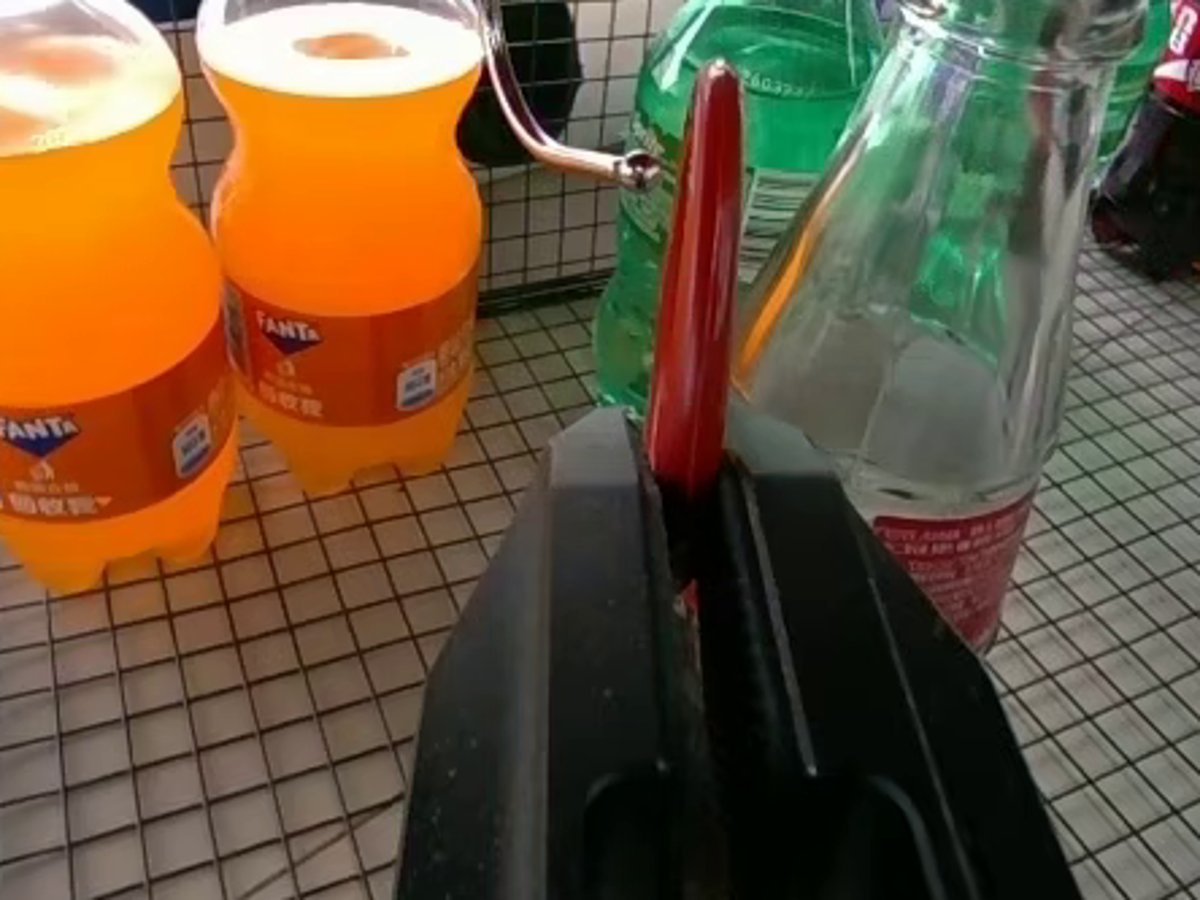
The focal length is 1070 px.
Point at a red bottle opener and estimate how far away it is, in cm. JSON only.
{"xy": [693, 268], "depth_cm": 7.9}
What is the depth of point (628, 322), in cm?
29.9
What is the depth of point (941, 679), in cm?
6.4
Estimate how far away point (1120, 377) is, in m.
0.384
